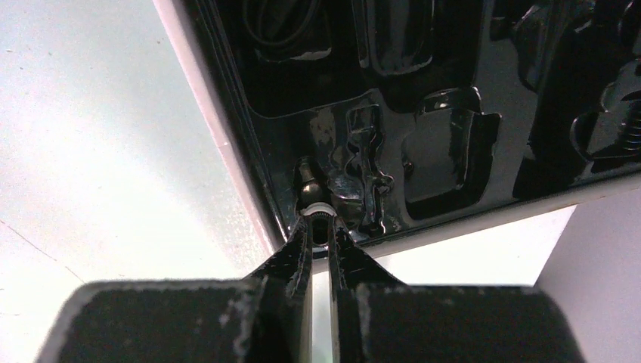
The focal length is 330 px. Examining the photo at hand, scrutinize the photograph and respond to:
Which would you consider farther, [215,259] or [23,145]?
[215,259]

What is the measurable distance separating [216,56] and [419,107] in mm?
94

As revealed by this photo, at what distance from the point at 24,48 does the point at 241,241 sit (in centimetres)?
16.7

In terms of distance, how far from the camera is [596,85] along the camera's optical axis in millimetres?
165

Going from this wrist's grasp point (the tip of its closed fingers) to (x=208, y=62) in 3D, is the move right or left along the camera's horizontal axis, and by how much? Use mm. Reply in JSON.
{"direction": "left", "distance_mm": 40}

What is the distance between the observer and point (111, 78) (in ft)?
0.542

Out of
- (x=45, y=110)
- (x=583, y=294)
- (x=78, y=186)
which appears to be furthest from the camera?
(x=583, y=294)

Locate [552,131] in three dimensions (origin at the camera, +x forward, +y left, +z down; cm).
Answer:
(18.2, -13.0, -2.9)

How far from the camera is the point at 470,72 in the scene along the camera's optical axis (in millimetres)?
148

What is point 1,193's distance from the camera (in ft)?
0.625

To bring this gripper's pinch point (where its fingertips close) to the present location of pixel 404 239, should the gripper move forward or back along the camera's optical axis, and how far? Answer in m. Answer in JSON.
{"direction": "forward", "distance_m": 0.048}

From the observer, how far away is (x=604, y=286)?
35.6cm

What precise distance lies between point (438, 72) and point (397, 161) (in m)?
0.047

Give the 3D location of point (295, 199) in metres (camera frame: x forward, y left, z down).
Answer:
(0.163, 0.014, 0.008)

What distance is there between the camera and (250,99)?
13.0cm

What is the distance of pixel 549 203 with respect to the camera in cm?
20.2

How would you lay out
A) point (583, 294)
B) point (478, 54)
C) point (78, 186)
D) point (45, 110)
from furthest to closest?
point (583, 294) > point (78, 186) > point (45, 110) > point (478, 54)

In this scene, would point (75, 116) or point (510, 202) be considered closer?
point (75, 116)

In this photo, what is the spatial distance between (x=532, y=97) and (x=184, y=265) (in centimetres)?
25.7

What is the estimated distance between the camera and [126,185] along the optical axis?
0.204m

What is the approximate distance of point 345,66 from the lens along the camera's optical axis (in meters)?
0.151

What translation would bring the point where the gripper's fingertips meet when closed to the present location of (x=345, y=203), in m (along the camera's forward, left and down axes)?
(0.025, -0.012, -0.006)

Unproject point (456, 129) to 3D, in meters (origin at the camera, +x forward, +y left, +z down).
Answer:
(0.168, -0.069, -0.028)

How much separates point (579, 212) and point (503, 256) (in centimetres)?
9.8

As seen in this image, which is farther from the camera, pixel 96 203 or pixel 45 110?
pixel 96 203

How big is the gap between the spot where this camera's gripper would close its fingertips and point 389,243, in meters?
0.066

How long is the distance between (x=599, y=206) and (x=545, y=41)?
273 mm
